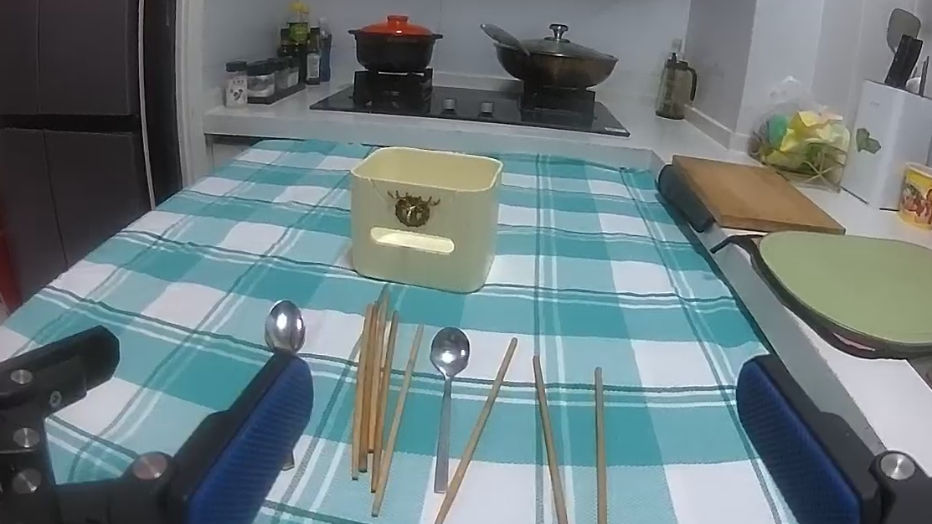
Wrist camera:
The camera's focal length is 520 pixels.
Grasp planning: width of the cream plastic utensil box at pixel 421,208?
A. 86 millimetres B. 46 millimetres C. 164 millimetres

C.

Give me the depth of the chopstick at pixel 491,397.
A. 608 millimetres B. 280 millimetres C. 190 millimetres D. 412 millimetres

D.

What distance separates the wooden board at pixel 747,196 from the camera?
A. 1506 millimetres B. 755 millimetres

B.

